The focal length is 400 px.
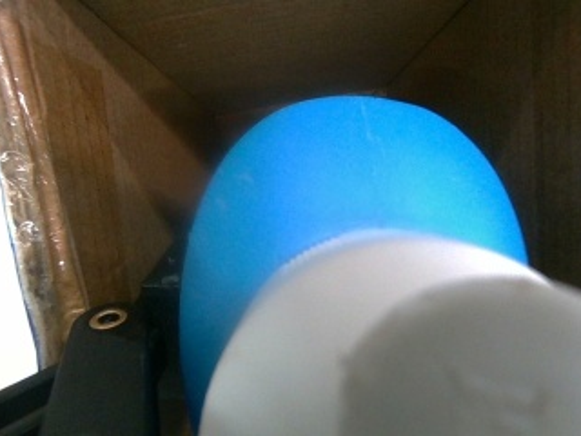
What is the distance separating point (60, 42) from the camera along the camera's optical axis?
6.8 cm

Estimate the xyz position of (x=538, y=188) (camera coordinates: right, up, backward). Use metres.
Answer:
(0.052, 0.006, -0.082)

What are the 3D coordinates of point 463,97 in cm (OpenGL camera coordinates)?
(4.9, 3.4, -11.0)

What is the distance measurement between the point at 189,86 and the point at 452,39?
0.09m

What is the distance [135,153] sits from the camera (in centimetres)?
9.4

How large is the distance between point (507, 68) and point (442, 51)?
1.31 inches

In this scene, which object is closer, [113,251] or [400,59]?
[113,251]

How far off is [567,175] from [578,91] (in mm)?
16

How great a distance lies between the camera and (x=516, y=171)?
0.302ft

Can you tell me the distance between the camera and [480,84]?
10.2 centimetres

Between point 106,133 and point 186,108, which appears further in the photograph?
point 186,108

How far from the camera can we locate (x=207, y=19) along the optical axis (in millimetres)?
92

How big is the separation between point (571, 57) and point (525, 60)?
12 mm

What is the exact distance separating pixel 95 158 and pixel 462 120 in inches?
3.79

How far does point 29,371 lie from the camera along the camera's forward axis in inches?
9.57

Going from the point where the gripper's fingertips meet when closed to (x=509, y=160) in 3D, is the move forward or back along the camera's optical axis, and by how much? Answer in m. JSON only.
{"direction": "back", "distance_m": 0.020}

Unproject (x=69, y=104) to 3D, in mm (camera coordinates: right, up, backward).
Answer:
(-39, 20, -69)

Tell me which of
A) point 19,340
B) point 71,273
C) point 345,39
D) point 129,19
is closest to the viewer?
point 71,273

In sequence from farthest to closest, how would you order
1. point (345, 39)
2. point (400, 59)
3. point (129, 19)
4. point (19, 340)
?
1. point (19, 340)
2. point (400, 59)
3. point (345, 39)
4. point (129, 19)

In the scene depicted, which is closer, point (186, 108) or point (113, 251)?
point (113, 251)

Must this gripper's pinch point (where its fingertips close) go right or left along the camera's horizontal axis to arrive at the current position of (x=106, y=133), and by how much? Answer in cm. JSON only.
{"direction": "left", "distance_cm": 4.7}

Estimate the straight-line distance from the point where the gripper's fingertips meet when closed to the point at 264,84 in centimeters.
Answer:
7.5

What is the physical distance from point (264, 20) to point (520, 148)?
0.07 metres

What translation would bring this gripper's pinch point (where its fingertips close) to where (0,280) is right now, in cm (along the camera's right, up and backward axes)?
(-18.8, -3.1, -12.8)

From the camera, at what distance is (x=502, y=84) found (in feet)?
0.31

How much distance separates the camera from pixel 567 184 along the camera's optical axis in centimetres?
7.7

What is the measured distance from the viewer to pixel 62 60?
0.223ft
